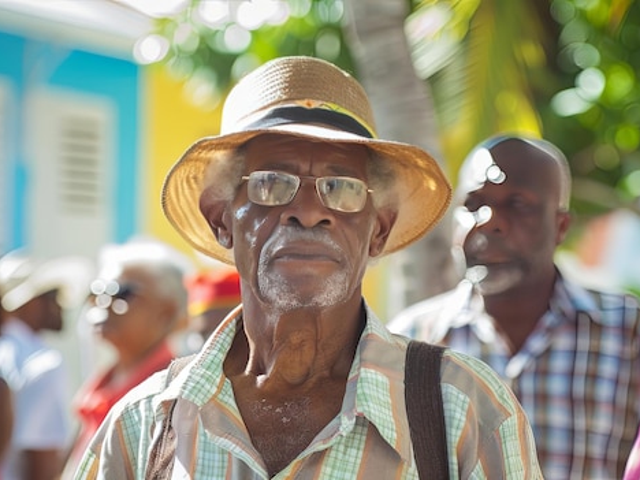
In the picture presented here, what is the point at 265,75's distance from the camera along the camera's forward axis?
2.80 metres

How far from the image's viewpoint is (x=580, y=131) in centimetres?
1020

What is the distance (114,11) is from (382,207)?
11.2 metres

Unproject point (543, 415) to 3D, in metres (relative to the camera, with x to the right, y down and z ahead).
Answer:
(0.75, 0.59, 3.98)

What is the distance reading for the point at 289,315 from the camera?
2.71 meters

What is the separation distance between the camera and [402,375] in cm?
250

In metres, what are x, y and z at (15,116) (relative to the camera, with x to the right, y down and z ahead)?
(-3.35, -1.36, 13.18)

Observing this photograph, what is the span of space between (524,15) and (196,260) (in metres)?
8.33

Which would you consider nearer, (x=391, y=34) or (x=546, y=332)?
(x=546, y=332)

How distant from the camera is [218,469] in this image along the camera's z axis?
2.45 metres

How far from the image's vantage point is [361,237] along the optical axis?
273cm

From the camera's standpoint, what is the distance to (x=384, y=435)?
2.36m

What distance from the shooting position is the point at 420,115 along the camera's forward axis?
6.43 meters

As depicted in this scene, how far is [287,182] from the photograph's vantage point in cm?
269

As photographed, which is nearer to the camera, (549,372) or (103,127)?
(549,372)

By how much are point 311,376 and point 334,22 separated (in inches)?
312

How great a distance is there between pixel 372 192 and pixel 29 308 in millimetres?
4778

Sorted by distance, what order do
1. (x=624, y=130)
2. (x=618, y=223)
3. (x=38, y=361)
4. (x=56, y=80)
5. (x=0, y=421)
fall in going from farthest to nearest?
1. (x=618, y=223)
2. (x=56, y=80)
3. (x=624, y=130)
4. (x=38, y=361)
5. (x=0, y=421)

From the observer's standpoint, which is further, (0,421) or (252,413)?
(0,421)

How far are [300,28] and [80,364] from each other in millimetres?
5247

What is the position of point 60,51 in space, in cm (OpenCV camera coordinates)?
(-289, -211, 1335)

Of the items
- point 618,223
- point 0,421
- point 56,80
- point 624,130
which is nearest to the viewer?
point 0,421

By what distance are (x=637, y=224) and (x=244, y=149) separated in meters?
13.7
